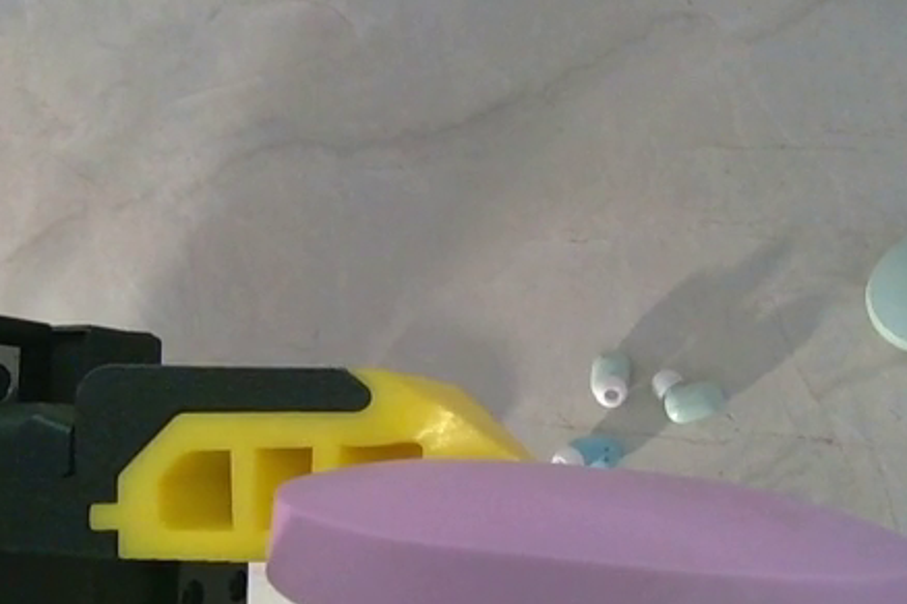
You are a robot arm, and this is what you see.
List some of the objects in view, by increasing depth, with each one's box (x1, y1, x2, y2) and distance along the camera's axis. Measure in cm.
- small light blue object: [652, 370, 727, 424], 31.1 cm
- small white plastic piece: [590, 352, 632, 410], 32.3 cm
- small light blue object: [551, 436, 625, 467], 32.9 cm

